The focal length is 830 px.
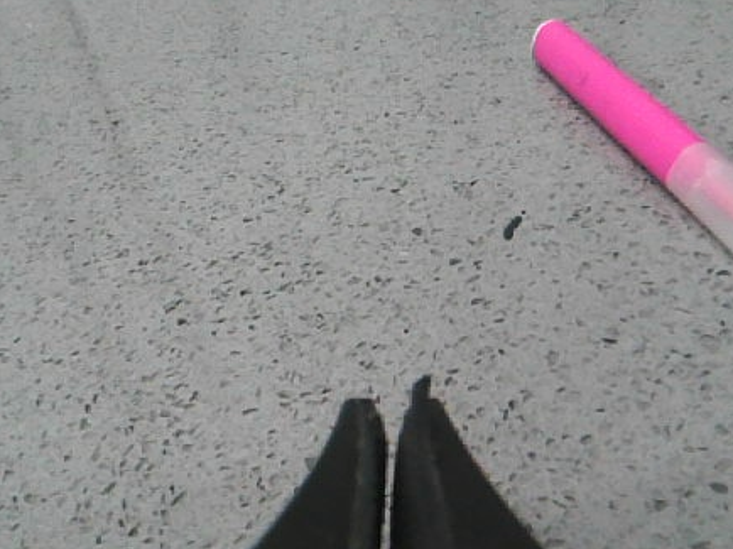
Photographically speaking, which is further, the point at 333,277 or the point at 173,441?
the point at 333,277

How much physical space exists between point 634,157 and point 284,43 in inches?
6.81

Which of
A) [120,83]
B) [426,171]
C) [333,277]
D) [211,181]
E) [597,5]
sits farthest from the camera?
[120,83]

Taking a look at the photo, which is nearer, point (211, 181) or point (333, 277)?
point (333, 277)

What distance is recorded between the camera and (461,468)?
9.3 cm

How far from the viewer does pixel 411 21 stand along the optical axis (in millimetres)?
340

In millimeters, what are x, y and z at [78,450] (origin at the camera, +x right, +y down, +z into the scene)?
(-64, 39, 190)

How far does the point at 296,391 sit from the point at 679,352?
0.083 m

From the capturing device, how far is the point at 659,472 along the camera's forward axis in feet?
0.508

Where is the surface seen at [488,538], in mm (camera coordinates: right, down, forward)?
(12, 25, 80)

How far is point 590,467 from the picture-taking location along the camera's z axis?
159 mm

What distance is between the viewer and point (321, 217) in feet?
0.792

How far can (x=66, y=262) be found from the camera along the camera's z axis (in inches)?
9.85

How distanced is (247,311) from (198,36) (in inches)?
8.01

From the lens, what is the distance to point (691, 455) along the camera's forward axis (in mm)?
156

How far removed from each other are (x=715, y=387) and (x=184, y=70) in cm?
25.7

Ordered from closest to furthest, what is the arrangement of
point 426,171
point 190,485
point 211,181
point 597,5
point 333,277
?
1. point 190,485
2. point 333,277
3. point 426,171
4. point 211,181
5. point 597,5

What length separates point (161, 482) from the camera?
17.8cm

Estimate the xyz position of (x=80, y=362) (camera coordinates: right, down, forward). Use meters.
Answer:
(-0.071, 0.022, 0.213)

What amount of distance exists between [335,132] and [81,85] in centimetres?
13.8

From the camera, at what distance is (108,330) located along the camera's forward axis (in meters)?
0.221

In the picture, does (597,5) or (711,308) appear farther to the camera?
(597,5)

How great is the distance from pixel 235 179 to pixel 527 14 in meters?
0.140
